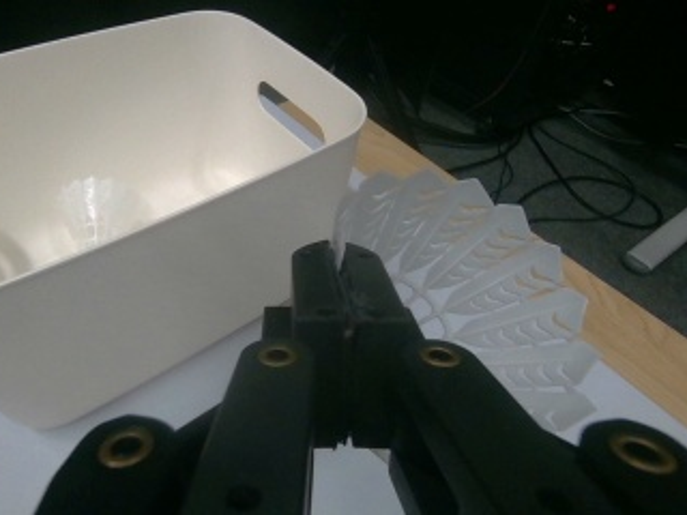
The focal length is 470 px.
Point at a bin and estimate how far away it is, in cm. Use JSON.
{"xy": [153, 280], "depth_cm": 22.9}
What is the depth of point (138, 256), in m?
0.210
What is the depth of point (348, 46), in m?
1.463
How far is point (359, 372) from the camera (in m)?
0.078
